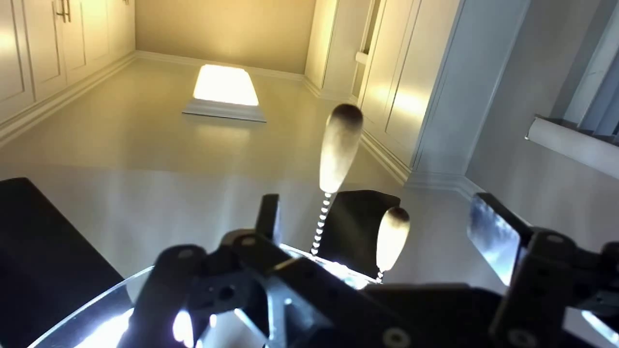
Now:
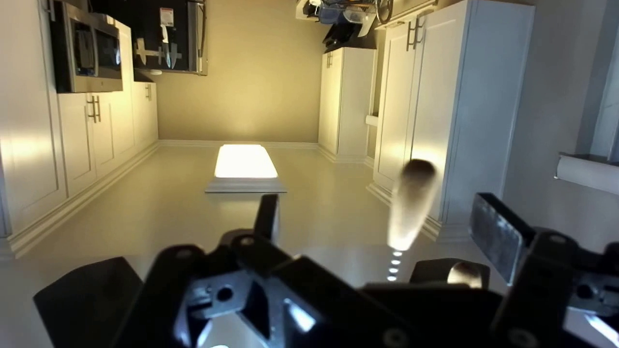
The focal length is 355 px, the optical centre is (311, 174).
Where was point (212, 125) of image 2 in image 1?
[194, 42]
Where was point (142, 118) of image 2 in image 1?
[117, 23]
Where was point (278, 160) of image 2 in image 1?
[261, 88]
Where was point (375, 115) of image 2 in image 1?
[365, 52]
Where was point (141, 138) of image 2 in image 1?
[116, 47]
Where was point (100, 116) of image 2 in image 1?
[70, 16]
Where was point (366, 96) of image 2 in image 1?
[359, 31]
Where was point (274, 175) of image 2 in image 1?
[255, 103]
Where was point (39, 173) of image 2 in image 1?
[4, 71]
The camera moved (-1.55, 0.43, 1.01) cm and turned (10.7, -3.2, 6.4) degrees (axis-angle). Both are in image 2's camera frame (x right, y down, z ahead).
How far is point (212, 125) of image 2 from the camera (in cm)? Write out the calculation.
Match in image 1: (194, 42)
Lens distortion: small
Without the rotation = (194, 42) rotated by (-10.7, 3.2, -6.4) degrees = (211, 126)
Disparity in x = 211 − 212 = -1 px, too small to triangulate
Depth ≈ 372.6 cm
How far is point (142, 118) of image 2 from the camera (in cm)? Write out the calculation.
Match in image 1: (117, 23)
Lens distortion: small
Without the rotation = (117, 23) rotated by (-10.7, 3.2, -6.4) degrees = (141, 118)
Disparity in x = 141 − 142 = -1 px, too small to triangulate
Depth ≈ 308.1 cm
